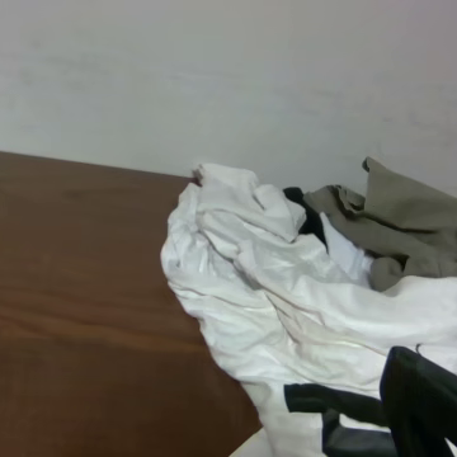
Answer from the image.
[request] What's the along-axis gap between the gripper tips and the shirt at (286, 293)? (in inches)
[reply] 8.7 inches along the approach axis.
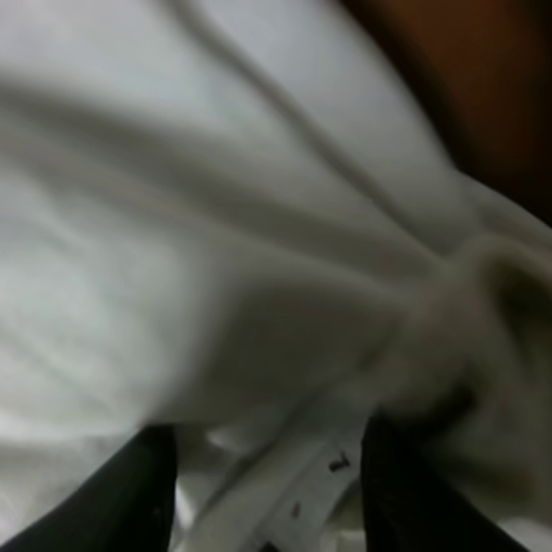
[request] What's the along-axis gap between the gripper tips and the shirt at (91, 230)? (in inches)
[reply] 1.0 inches along the approach axis.
